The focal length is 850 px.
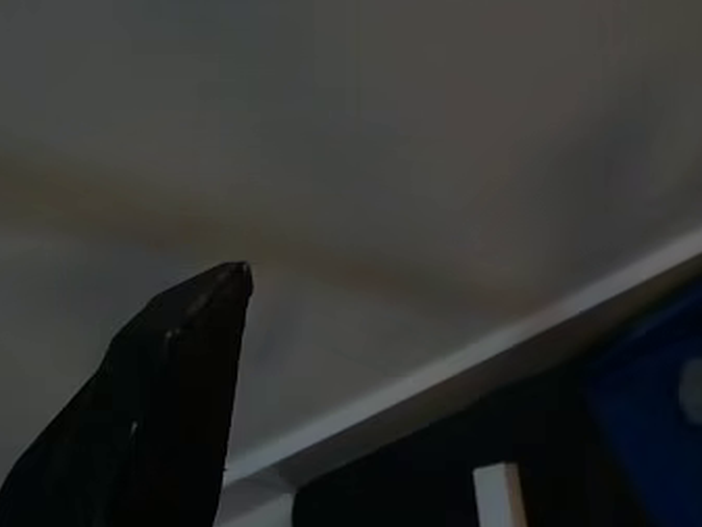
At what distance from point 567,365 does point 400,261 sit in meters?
0.277

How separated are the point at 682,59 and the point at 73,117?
29.2 cm

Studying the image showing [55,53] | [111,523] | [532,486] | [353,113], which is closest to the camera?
[111,523]

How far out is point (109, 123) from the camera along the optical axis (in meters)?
0.341

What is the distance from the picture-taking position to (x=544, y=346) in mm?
680

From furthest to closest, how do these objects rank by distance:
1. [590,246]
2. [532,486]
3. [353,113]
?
[532,486] → [590,246] → [353,113]

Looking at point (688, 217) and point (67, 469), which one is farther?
point (688, 217)

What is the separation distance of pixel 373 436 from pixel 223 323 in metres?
0.641

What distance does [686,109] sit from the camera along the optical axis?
46.1 centimetres

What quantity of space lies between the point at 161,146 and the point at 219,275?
0.263m

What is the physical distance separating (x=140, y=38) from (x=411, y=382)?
0.423 m

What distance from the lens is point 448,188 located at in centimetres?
45.4

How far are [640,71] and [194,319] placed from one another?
1.235 feet

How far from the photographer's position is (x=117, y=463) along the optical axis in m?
0.077

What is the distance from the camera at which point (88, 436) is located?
0.262 ft

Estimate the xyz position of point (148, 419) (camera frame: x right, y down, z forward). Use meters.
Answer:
(-0.018, 0.014, 0.082)

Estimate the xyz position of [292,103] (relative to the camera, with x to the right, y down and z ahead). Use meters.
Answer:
(-0.024, -0.068, 0.362)

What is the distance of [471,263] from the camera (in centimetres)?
54.0

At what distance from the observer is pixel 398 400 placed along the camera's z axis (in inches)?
26.89

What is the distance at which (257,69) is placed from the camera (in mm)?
339

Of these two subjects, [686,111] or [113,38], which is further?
[686,111]

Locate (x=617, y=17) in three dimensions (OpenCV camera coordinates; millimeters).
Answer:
(122, -114, 377)
